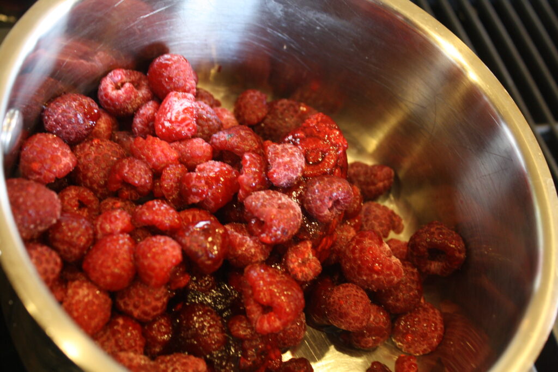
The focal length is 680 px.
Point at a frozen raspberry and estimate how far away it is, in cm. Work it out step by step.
Location: (271, 298)
Edge pixels: (254, 263), (284, 328)
Apparent size = √((284 − 254)² + (328 − 263)²) = 72 px
Physical size ≈ 2.1 cm
Depth = focal length × physical size ÷ apparent size = 680 × 2.1 ÷ 72 = 19.8 cm
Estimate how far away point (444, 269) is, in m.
0.24
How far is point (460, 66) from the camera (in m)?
0.23
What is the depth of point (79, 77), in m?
0.23
